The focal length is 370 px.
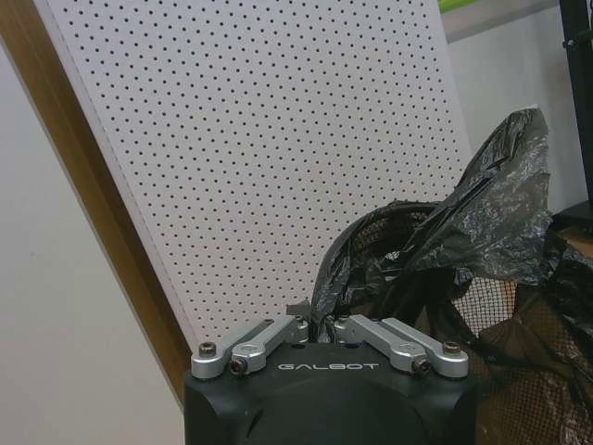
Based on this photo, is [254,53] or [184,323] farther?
[184,323]

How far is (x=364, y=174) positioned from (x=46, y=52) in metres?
0.527

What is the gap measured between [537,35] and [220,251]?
1184mm

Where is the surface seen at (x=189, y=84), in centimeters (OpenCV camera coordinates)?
(-15.0, -20.1, 50.9)

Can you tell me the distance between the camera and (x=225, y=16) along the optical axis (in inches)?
19.63

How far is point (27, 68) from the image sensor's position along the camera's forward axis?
1.745 feet

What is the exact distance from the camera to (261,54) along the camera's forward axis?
1.687ft

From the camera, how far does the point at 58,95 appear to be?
22.62 inches

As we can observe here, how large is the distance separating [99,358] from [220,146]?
0.408 meters

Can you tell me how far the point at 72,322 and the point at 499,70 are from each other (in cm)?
128.0

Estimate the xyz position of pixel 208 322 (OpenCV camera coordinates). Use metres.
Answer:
(-0.139, 0.149, 0.581)

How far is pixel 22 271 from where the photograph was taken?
0.562 metres

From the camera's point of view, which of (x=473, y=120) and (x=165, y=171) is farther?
(x=473, y=120)

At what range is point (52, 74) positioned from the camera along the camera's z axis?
568mm

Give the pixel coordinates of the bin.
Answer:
(463, 279)

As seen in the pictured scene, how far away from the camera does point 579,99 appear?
3.352 ft

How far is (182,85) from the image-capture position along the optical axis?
508mm

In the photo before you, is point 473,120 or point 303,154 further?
point 473,120
